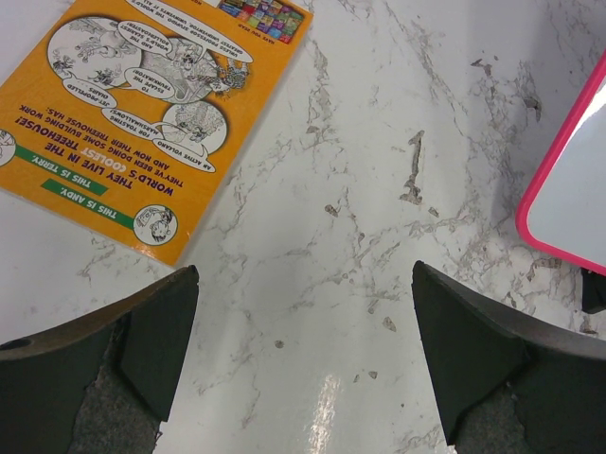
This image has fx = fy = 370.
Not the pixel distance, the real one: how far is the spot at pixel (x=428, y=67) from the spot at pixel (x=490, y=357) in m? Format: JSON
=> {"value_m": 0.28}
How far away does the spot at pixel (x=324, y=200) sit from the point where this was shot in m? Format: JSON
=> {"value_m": 0.26}
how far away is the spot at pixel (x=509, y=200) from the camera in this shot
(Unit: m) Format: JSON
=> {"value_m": 0.30}
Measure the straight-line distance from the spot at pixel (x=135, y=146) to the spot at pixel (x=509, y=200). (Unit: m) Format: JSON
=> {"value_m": 0.27}
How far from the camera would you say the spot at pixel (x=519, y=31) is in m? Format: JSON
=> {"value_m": 0.35}
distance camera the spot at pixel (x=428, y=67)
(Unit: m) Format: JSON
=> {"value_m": 0.31}
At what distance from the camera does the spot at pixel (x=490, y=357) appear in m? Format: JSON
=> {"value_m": 0.09}
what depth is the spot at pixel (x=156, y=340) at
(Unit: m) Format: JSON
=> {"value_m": 0.11}
